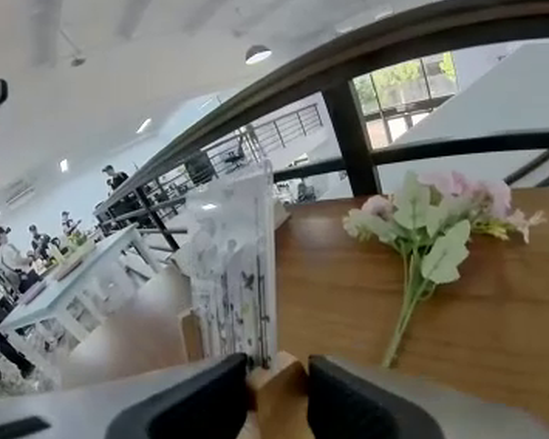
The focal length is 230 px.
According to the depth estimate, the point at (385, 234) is 251 mm from the camera.
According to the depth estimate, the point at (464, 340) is 133 mm from the camera.
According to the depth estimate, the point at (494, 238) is 196 mm from the camera.
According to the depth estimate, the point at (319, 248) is 340 mm from the camera.
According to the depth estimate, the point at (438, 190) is 207 mm from the camera.
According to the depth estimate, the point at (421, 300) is 181 mm from the camera.
